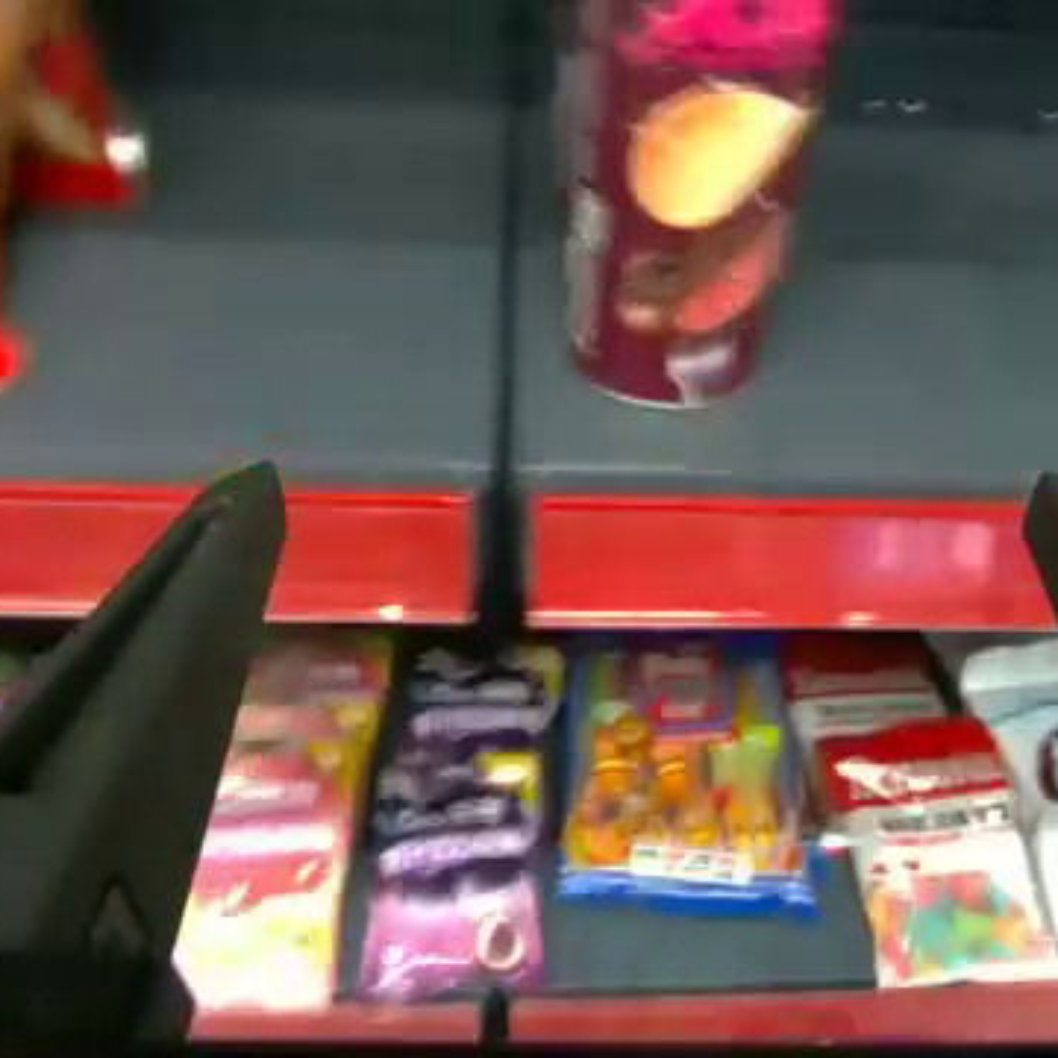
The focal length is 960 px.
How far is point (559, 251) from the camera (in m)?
0.382
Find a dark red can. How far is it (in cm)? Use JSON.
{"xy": [697, 72], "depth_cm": 24.5}
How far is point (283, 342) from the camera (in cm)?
32.9
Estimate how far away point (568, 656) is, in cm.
72.0
